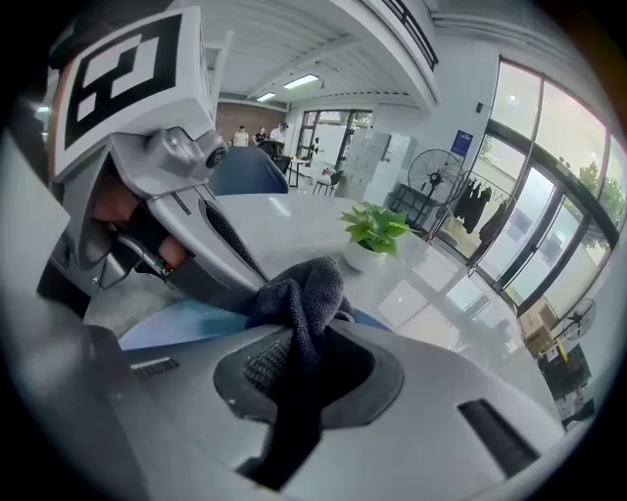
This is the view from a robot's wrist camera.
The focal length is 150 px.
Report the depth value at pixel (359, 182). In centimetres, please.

~302.8cm

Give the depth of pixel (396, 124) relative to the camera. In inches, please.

~92.3in

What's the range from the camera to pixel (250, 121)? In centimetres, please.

~423.4cm

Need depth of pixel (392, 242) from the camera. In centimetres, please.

~16.5cm

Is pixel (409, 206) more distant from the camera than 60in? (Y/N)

Y

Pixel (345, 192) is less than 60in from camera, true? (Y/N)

N

